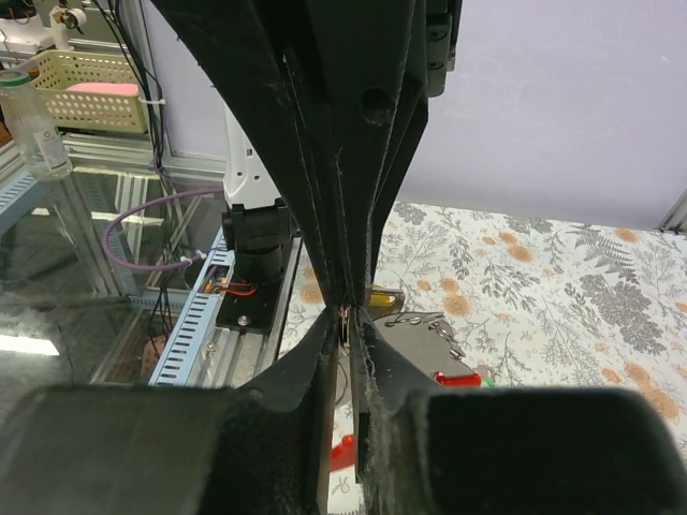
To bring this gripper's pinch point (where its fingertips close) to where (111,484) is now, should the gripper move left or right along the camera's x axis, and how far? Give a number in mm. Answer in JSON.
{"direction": "left", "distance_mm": 16}

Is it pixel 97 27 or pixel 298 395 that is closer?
pixel 298 395

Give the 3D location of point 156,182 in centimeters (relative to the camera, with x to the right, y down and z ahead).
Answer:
(-34.5, -14.4, 75.5)

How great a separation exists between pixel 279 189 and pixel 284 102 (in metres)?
0.028

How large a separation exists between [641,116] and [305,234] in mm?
813

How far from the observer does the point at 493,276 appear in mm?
648

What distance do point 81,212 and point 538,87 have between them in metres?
0.775

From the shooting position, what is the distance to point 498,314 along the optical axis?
23.23 inches

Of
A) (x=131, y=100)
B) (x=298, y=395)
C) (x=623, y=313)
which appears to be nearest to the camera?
(x=298, y=395)

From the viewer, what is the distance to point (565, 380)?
0.521m

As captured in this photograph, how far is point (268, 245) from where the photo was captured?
51.0 centimetres

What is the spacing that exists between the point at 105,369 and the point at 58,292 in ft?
0.503

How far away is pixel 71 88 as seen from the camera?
901 millimetres

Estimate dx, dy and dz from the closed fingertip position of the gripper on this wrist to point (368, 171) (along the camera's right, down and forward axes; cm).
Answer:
(0.6, -4.3, -3.5)

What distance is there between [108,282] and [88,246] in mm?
91

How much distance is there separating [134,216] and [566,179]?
780 millimetres

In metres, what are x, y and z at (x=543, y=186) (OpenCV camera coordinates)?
(0.382, -0.148, 0.812)

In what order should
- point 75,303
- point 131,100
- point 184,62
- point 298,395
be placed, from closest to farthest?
point 298,395
point 75,303
point 184,62
point 131,100

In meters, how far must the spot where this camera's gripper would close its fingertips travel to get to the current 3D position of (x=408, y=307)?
0.447

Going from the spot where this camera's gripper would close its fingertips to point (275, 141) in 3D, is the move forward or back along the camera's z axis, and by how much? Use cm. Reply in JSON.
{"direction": "back", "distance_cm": 3.9}

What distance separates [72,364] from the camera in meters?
0.472

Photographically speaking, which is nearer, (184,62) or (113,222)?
(113,222)

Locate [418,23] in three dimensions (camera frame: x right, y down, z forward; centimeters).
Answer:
(1.8, -6.0, 10.5)

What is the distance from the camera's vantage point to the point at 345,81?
94mm

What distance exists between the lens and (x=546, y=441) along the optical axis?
0.032m

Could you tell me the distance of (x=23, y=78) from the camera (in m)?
0.618

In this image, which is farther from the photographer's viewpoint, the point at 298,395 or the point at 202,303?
the point at 202,303
